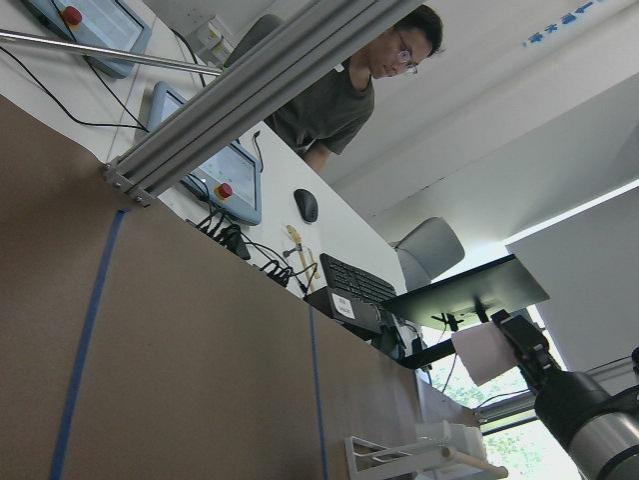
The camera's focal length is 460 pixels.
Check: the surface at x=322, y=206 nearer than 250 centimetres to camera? yes
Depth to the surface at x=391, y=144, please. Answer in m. 2.629 metres
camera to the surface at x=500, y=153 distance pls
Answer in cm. 226.4 centimetres
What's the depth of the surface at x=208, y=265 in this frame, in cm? 67.9 centimetres
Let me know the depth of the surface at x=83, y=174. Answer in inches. 22.0 inches
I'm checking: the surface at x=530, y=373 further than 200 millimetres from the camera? yes
